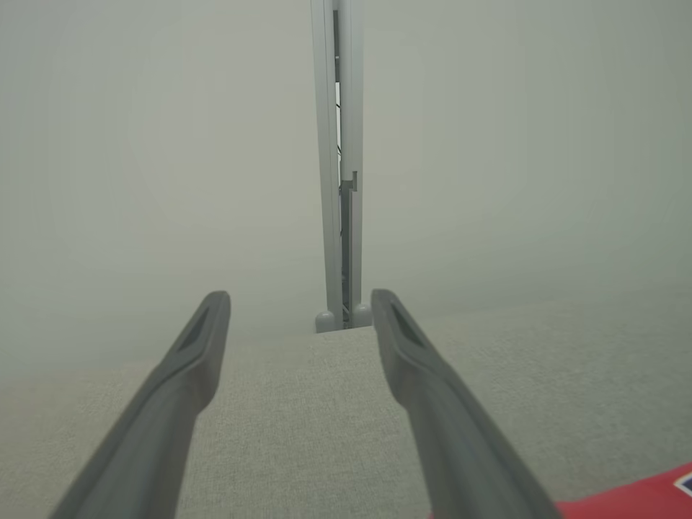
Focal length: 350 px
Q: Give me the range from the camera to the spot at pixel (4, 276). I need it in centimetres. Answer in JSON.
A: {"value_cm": 53}
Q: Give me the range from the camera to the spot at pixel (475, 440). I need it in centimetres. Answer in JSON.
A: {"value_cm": 6}
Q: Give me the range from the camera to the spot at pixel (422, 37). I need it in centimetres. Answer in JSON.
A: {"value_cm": 58}
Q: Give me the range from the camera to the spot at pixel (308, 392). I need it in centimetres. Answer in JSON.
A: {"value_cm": 30}
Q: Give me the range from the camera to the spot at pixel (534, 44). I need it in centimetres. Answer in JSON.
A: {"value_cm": 62}
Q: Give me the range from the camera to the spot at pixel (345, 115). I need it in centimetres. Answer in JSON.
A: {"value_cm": 60}
